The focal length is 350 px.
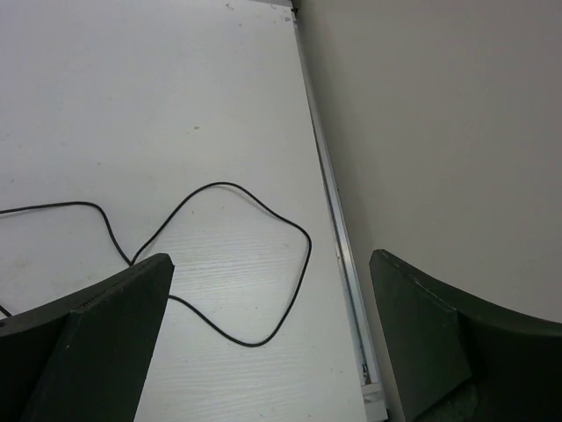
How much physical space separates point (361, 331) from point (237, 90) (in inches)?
14.68

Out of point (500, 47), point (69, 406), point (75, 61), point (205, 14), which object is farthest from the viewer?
point (205, 14)

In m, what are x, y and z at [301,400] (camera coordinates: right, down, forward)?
(0.020, 0.200, 0.369)

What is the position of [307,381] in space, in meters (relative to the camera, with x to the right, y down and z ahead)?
(0.028, 0.184, 0.379)

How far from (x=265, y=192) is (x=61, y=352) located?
38.5cm

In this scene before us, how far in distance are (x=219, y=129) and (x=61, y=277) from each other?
0.847 ft

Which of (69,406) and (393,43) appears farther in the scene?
(393,43)

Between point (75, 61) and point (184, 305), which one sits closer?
point (184, 305)

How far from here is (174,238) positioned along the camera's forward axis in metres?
0.399

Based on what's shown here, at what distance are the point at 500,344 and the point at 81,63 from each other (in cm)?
54.1

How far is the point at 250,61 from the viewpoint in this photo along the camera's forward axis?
1.752 feet

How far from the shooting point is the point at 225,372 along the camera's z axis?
0.360 meters

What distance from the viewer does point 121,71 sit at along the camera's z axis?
0.463m

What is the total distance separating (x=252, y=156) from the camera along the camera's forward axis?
470 millimetres

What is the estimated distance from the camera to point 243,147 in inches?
18.55

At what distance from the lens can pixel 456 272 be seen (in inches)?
12.79

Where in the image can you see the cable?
(306, 237)

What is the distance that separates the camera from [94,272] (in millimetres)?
362
